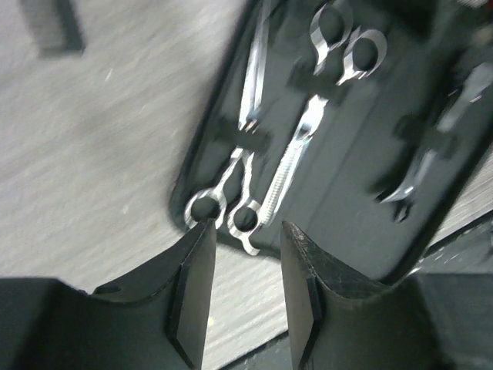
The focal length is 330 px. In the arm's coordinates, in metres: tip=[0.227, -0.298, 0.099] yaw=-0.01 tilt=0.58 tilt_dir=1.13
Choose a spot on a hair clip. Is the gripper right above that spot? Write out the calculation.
Hair clip: pixel (423, 154)
Where the gripper would land: (213, 171)
Error right in the picture: about 0.145 m
Error up in the picture: about 0.009 m
Picture right, in the arm's axes = (cos(yaw), sin(yaw)) = (cos(-0.01), sin(-0.01)) = (1.000, -0.010)
Picture up, in the arm's axes = (-sin(yaw), cos(yaw)) = (0.010, 1.000)
Move = error right * picture right + error up * picture up = 0.145 * (1.000, -0.010) + 0.009 * (0.010, 1.000) = (0.145, 0.008) m
Goal = tip + move = (0.227, -0.298) + (0.145, 0.008) = (0.372, -0.290) m
Distance to move = sqrt(0.145^2 + 0.008^2) = 0.145 m
Lined up (within 0.02 m)? 0.145 >= 0.02, so no
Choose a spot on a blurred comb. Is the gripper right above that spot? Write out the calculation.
Blurred comb: pixel (54, 27)
Where the gripper would land: (213, 171)
Error right in the picture: about -0.082 m
Error up in the picture: about 0.086 m
Picture right, in the arm's axes = (cos(yaw), sin(yaw)) = (cos(-0.01), sin(-0.01)) = (1.000, -0.010)
Picture up, in the arm's axes = (-sin(yaw), cos(yaw)) = (0.010, 1.000)
Move = error right * picture right + error up * picture up = -0.082 * (1.000, -0.010) + 0.086 * (0.010, 1.000) = (-0.081, 0.087) m
Goal = tip + move = (0.227, -0.298) + (-0.081, 0.087) = (0.146, -0.211) m
Distance to move = sqrt((-0.081)^2 + 0.087^2) = 0.119 m
Lined up (within 0.02 m)? 0.119 >= 0.02, so no
